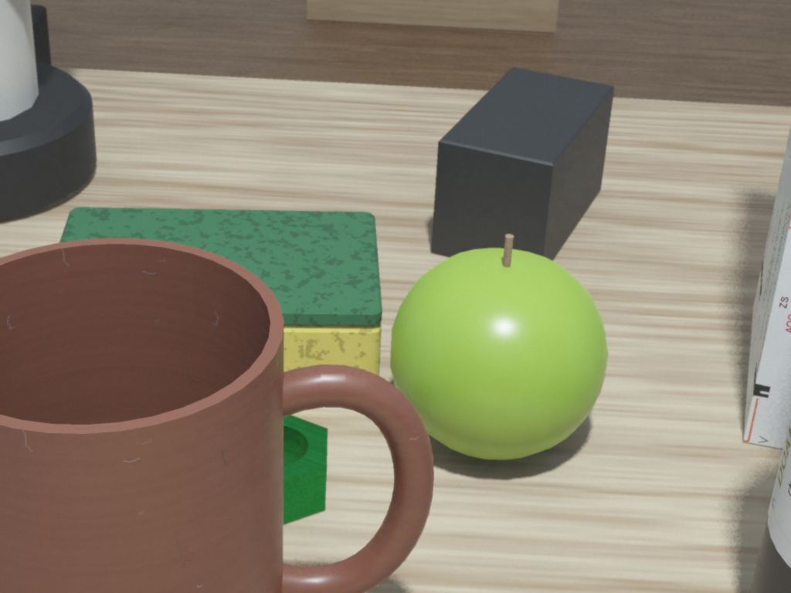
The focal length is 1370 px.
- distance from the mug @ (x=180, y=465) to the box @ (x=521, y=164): 27cm
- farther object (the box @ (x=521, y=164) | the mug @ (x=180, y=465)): the box
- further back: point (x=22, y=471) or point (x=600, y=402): point (x=600, y=402)
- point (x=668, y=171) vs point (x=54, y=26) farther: point (x=54, y=26)
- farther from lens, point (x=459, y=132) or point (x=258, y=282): point (x=459, y=132)
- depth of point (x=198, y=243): 48cm
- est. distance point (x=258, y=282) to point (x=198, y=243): 16cm
